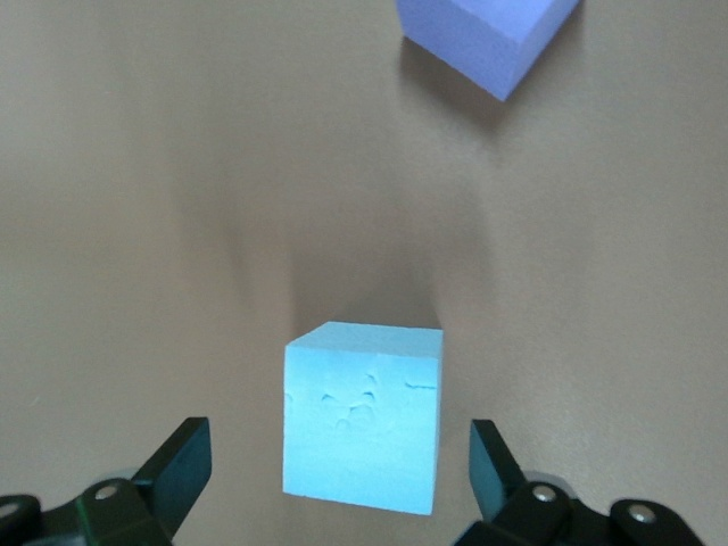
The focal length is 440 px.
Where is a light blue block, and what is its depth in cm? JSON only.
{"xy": [362, 381], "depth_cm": 16.7}
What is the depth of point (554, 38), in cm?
20.0
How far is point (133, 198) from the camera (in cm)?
24.9
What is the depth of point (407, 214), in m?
0.219
